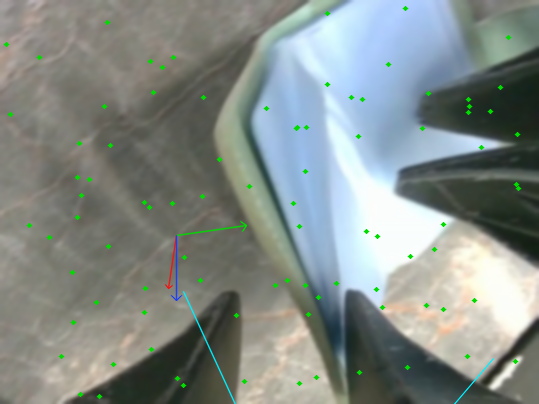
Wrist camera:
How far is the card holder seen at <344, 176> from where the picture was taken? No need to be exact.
18 cm
